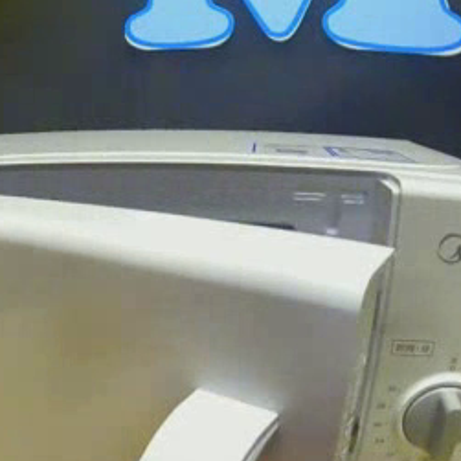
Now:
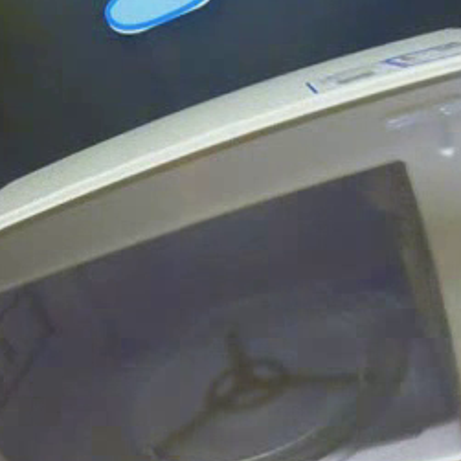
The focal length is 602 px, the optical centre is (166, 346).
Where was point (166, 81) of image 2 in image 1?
[145, 100]
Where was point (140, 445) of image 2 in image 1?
out of view
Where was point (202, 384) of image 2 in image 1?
hidden
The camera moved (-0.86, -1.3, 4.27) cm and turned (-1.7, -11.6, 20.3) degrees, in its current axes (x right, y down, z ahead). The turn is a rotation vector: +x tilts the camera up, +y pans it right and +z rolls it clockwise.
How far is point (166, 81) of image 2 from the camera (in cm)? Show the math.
Match in image 1: (145, 100)
Lens distortion: too large to triangulate
Depth by eye: about 51.1 cm
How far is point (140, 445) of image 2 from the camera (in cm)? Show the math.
Match in image 1: out of view, so can't triangulate
Depth by eye: about 37.7 cm
